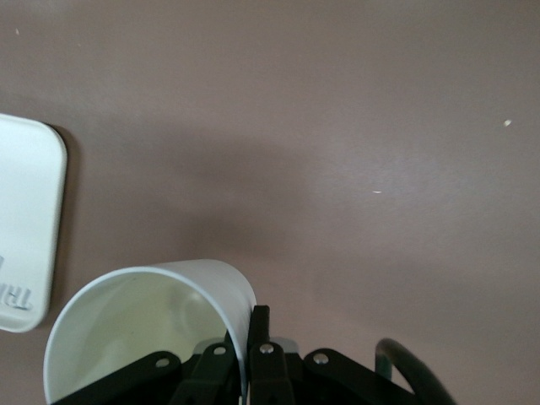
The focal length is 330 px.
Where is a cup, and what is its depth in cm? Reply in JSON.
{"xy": [133, 312], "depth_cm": 18.3}
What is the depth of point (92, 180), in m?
0.326
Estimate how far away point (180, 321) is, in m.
0.209
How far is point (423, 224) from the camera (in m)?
0.301
